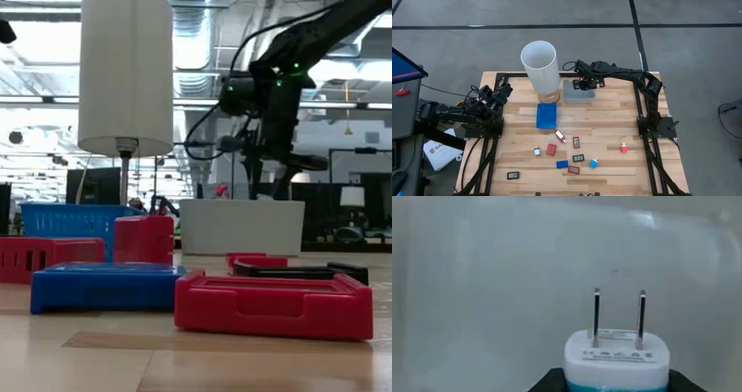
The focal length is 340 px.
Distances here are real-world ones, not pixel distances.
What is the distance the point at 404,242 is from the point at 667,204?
13.9 centimetres

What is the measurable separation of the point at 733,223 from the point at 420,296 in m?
0.170

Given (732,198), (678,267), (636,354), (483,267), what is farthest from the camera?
(483,267)

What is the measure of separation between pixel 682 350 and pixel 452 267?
0.133m

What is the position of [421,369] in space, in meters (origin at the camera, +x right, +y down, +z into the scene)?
(-0.088, 0.046, 0.207)

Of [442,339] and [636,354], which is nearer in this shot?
[636,354]

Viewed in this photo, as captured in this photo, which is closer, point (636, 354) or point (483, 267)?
point (636, 354)

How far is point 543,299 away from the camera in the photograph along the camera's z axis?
0.188 m

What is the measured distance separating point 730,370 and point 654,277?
6.3cm

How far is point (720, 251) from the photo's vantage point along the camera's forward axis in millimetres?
168

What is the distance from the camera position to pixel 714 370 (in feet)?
0.570

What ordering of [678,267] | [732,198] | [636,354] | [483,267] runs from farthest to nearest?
[483,267] → [678,267] → [732,198] → [636,354]

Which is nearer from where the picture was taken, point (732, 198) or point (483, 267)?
point (732, 198)

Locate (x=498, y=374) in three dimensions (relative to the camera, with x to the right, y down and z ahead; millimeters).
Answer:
(-40, 47, 198)

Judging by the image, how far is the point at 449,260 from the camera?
0.644 feet

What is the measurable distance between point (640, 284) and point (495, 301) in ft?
0.263

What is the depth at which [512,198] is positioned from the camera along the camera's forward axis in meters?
0.186

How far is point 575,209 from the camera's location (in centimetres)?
18.0

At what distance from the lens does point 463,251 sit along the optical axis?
7.66 inches

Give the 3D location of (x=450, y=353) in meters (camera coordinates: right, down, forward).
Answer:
(-0.068, 0.035, 0.203)

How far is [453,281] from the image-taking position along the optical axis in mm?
197

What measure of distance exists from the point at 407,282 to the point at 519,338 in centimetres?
7.1

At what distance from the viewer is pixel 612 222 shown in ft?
0.581
